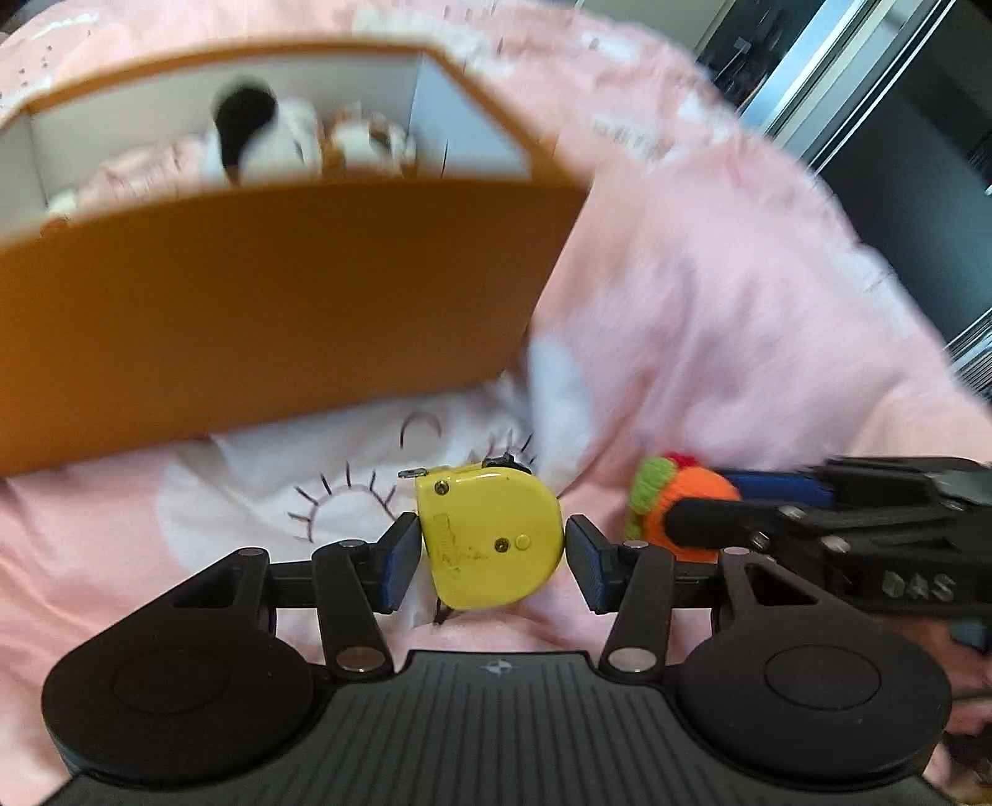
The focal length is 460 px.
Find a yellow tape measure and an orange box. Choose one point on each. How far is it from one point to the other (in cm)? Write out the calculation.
Yellow tape measure: at (490, 537), depth: about 14.7 cm
Orange box: at (267, 298), depth: about 13.2 cm
Difference across the image: about 10.5 cm
Depth difference = 14.7 - 13.2 = 1.5 cm
Straight-line distance = sqrt(difference across the image^2 + depth difference^2) = sqrt(10.5^2 + 1.5^2) = 10.6 cm
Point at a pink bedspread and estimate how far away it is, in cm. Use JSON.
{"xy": [713, 298], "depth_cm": 19.2}
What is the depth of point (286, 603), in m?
0.087
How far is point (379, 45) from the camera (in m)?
0.224
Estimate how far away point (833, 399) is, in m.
0.174
